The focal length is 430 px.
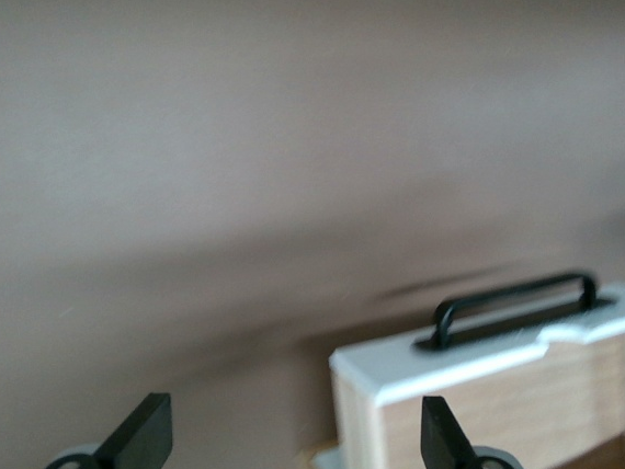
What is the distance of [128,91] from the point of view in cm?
36.7

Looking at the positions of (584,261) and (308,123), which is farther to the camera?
(584,261)

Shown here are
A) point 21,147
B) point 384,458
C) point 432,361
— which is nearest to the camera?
point 384,458

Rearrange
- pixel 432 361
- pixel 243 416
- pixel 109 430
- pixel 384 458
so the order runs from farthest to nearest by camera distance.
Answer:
pixel 243 416 → pixel 109 430 → pixel 432 361 → pixel 384 458

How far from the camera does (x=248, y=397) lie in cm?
42.8

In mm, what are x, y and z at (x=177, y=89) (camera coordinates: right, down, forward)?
(-119, -128, 380)

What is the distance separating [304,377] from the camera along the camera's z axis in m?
0.448

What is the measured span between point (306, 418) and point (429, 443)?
34.6 centimetres

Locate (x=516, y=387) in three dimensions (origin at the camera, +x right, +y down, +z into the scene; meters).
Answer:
(0.194, 0.145, 0.392)

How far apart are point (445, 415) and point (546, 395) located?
34.8cm

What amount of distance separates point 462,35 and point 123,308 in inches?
17.72

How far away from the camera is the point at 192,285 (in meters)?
0.400

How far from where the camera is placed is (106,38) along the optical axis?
358 millimetres

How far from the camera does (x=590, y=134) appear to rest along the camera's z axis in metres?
0.549

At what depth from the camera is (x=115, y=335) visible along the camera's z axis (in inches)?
15.02

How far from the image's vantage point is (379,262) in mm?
465

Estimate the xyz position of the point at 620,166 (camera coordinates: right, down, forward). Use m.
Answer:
(0.427, -0.095, 0.574)

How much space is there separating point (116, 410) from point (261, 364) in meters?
0.137

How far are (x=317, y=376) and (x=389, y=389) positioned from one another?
184mm

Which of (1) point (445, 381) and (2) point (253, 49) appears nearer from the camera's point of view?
(1) point (445, 381)

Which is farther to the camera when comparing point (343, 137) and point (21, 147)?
point (343, 137)

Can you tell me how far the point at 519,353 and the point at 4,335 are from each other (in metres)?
0.415

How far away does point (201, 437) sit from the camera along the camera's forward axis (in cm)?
41.5
